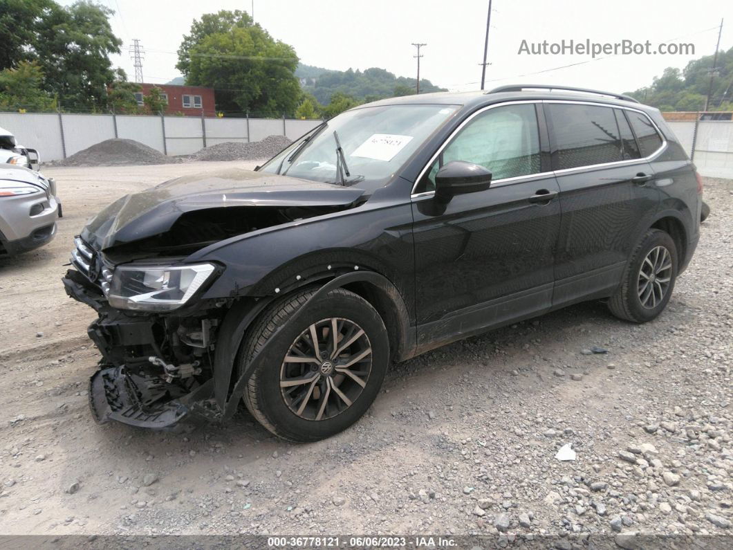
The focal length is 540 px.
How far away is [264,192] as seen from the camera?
3.00 metres

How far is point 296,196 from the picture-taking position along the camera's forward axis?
298 cm

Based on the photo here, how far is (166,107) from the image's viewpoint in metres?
59.1

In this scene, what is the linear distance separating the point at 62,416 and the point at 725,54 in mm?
74771

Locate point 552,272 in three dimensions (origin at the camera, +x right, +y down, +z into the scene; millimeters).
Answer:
(1321, -15, 3820)

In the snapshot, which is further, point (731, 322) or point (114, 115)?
point (114, 115)

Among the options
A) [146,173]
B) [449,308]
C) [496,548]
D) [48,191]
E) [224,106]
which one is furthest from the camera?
[224,106]

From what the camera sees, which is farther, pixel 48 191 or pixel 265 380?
pixel 48 191

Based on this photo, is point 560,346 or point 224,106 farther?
point 224,106

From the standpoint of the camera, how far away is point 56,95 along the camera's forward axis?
4000cm

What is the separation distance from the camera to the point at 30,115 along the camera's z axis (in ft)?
96.5

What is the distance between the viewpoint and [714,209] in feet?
36.0

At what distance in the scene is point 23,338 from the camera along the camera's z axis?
4293 mm

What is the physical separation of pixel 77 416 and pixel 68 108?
4585 centimetres

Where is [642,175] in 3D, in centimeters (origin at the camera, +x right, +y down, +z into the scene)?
(221, -80, 430)

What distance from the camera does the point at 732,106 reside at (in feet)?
178

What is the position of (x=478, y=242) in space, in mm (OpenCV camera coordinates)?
(703, -203, 3359)

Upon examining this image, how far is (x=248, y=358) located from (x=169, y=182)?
1.71m

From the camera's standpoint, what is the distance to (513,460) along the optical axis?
113 inches

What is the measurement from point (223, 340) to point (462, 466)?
1402mm

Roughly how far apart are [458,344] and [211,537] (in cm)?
246

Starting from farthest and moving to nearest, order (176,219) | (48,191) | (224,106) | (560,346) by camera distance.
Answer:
(224,106) → (48,191) → (560,346) → (176,219)

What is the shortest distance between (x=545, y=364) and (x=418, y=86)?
2439 inches
